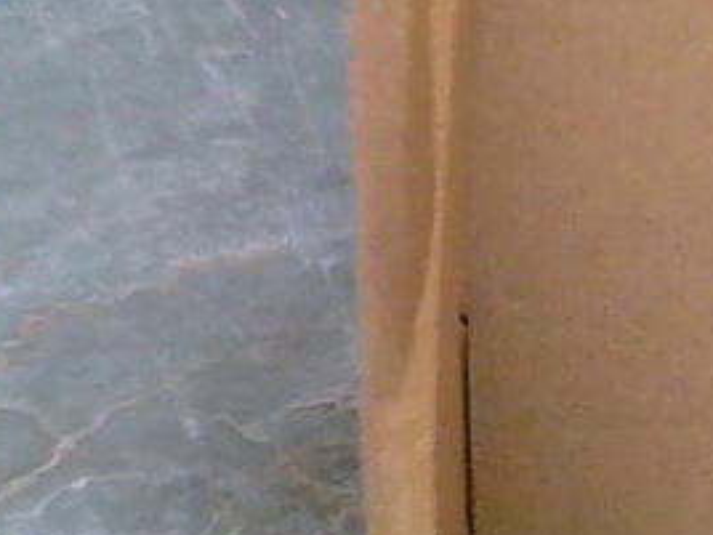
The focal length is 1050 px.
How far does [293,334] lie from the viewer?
0.133m

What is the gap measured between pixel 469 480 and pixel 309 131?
48mm

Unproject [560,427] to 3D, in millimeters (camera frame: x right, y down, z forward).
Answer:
(25, 20, 129)

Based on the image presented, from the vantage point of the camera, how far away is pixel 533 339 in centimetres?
12.9

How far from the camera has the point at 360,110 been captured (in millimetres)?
94

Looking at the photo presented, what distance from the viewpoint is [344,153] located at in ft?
0.432

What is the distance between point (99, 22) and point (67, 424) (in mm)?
52

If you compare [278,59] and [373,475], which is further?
[278,59]

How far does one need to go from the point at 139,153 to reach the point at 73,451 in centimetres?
3.9

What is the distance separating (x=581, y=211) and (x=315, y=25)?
41 millimetres

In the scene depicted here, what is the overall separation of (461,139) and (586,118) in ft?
0.053

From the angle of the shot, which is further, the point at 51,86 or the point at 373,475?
the point at 51,86

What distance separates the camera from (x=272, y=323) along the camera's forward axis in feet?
0.437

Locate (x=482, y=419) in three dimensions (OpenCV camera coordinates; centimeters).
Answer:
(1.6, 1.9, 13.0)

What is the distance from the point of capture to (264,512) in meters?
0.134

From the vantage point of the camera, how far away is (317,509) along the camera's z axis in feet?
0.436

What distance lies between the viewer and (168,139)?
13.5 cm

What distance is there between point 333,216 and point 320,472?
3.2 centimetres

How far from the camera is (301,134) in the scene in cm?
13.2

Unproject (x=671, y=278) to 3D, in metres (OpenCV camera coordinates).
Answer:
(0.039, 0.001, 0.127)

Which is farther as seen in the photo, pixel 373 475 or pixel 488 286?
pixel 488 286
